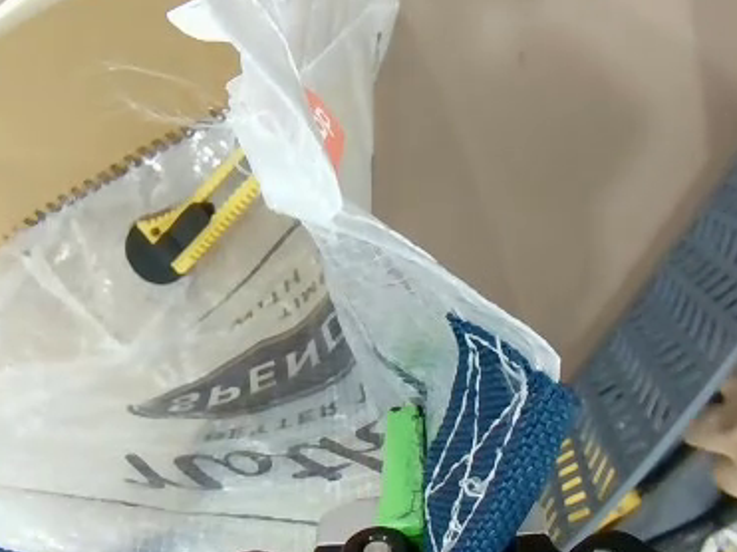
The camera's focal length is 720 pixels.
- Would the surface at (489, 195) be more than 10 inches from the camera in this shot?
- yes
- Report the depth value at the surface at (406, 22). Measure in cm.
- 33.3 centimeters
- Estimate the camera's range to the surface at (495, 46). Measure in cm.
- 33.2 centimeters
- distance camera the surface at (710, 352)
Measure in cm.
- 25.2 centimeters
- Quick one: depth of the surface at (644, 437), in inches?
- 10.2 inches
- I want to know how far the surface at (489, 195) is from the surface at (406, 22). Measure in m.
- 0.093 meters
